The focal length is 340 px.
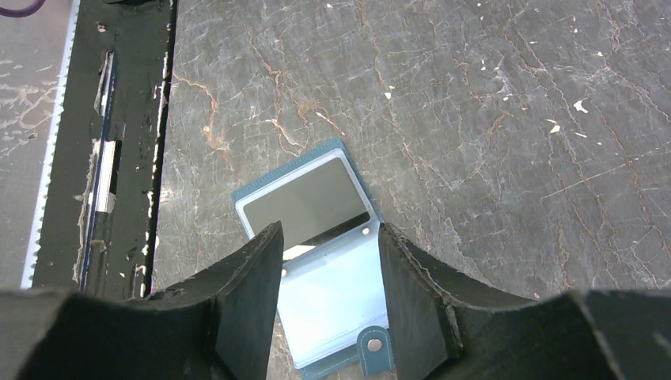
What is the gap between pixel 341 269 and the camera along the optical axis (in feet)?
0.815

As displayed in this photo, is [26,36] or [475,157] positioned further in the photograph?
[26,36]

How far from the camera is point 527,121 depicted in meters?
0.259

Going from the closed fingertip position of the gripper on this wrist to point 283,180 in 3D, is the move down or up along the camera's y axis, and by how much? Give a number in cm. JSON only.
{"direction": "up", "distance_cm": 2.5}

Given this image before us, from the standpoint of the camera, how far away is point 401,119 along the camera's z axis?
0.913 ft

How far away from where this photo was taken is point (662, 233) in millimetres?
225

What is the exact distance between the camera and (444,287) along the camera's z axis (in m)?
0.079

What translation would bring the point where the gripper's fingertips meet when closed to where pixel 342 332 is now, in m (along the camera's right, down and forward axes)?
(0.007, 0.078, 0.080)

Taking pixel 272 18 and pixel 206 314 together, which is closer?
pixel 206 314

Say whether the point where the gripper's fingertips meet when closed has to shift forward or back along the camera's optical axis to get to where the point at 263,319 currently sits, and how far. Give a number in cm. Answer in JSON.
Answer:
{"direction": "back", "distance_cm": 4.5}

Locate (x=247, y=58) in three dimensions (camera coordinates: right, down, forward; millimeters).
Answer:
(-82, -126, 322)

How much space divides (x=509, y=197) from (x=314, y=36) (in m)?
0.217

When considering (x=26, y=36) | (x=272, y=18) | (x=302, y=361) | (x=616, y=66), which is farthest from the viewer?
(x=26, y=36)

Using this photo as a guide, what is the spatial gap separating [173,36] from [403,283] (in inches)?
14.21

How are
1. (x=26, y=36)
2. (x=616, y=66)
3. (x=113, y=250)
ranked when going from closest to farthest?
(x=616, y=66)
(x=113, y=250)
(x=26, y=36)

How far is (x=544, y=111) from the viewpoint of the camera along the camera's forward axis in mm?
258

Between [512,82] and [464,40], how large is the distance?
5.4 cm

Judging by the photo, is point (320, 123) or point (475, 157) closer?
point (475, 157)

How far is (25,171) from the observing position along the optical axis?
33.9 centimetres

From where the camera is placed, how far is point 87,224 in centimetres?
31.0

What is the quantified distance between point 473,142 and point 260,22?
22.8 centimetres

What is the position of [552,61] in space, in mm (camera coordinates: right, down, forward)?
(171, -102, 265)

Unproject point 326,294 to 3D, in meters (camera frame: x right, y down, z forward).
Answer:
(-0.005, 0.074, 0.245)

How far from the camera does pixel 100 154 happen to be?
12.89 inches

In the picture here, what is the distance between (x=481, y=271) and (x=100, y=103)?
38.0 cm

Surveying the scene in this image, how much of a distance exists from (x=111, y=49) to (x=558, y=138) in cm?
42.5

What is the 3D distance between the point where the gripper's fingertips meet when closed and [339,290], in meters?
0.108
